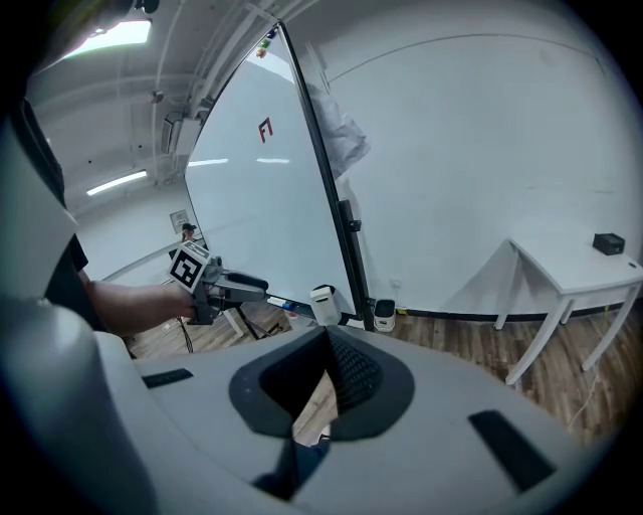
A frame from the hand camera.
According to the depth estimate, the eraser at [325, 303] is 15.5 inches from the camera.
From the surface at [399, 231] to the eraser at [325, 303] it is 37.0 inches.
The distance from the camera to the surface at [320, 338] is 3.7 inches.
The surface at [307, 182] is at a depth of 13.1 inches.
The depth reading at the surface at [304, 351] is 3.1 inches.
